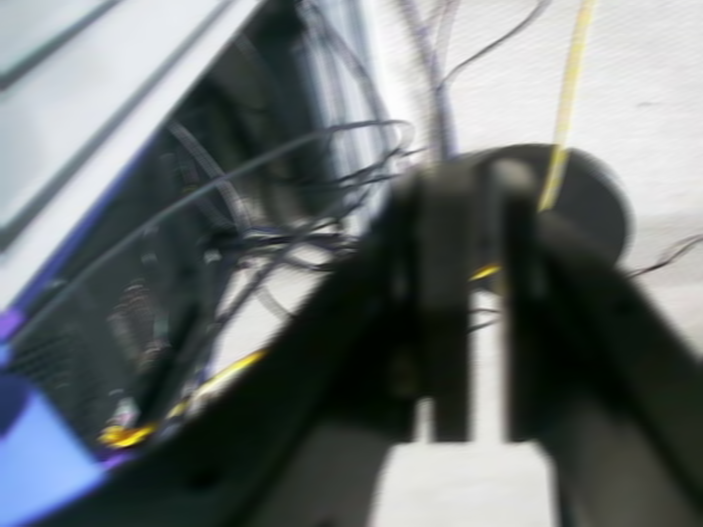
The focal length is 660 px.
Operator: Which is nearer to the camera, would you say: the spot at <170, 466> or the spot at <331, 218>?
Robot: spot at <170, 466>
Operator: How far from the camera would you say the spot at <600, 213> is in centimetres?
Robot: 67.6
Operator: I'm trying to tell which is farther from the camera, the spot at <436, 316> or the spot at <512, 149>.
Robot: spot at <512, 149>
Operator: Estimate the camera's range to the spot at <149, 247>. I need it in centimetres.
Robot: 63.1
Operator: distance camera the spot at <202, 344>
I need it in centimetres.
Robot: 69.7
